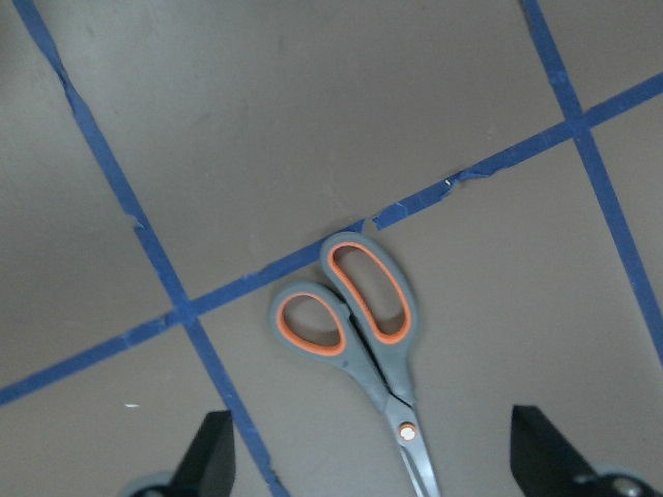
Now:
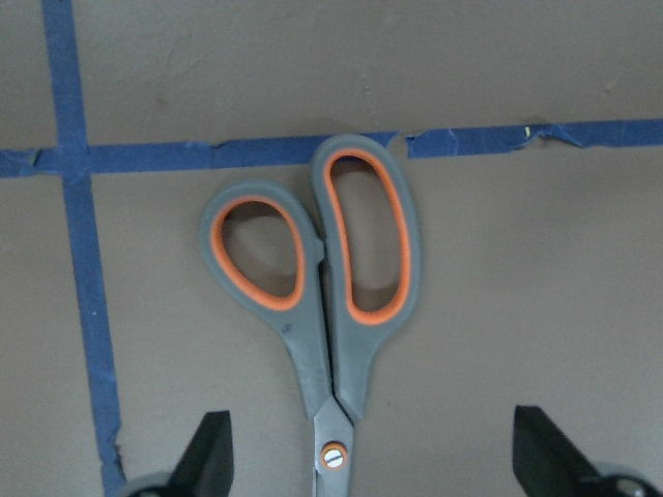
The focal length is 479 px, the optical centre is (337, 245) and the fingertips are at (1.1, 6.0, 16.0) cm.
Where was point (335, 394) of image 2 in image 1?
[392, 392]
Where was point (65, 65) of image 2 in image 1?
[161, 262]
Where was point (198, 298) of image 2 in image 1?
[285, 365]
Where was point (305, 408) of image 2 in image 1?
[376, 408]
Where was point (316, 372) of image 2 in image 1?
[374, 383]
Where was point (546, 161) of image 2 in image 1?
[468, 195]
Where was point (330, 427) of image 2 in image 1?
[398, 414]
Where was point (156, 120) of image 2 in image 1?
[222, 271]
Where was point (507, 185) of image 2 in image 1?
[449, 221]
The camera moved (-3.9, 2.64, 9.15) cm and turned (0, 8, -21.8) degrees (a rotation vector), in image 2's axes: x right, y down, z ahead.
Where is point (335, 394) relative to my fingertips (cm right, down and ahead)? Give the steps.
Same point in image 1: (392, 392)
Lens distortion: small
Corrected for the turn = (392, 392) rotated by (0, -8, 21.8) degrees = (268, 390)
Shift in x = 268 - 335 = -67 px
Pixels from centre = 268 - 337 = -69 px
Depth = (focal length × move right - pixels from centre × move ahead) / shift = (479 × (-3.9) - (-69) × 9.15) / (-67) = (-1868.1 - (-631.35)) / (-67) = -1236.75 / (-67) = 18.5 cm
Right of the camera = (x - centre x) × depth / focal length = (335 - 337) × 18.5 / 479 = -0.1 cm
Down from the camera = (y - centre y) × depth / focal length = (394 - 245) × 18.5 / 479 = 5.8 cm
From the fingertips = (right, down, depth) - fingertips = (-0.1, 5.8, 18.5) - (1.1, 6.0, 16.0) = (-1.2, -0.2, 2.5) cm
Would the fingertips close on that exact spot? no
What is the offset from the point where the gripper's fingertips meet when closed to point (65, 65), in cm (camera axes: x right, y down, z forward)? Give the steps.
Same point in image 1: (161, 262)
Lens distortion: small
Corrected for the turn = (161, 262) rotated by (0, -8, 21.8) degrees = (89, 179)
Shift in y = 179 - 65 = 114 px
Pixels from centre = 179 - 245 = -66 px
Depth = (focal length × move down - pixels from centre × move ahead) / shift = (479 × 2.64 - (-66) × 9.15) / 114 = (1264.56 - (-603.9)) / 114 = 1868.46 / 114 = 16.4 cm
Right of the camera = (x - centre x) × depth / focal length = (65 - 337) × 16.4 / 479 = -9.3 cm
Down from the camera = (y - centre y) × depth / focal length = (65 - 245) × 16.4 / 479 = -6.2 cm
From the fingertips = (right, down, depth) - fingertips = (-9.3, -6.2, 16.4) - (1.1, 6.0, 16.0) = (-10.4, -12.2, 0.4) cm
Would the fingertips close on that exact spot? no
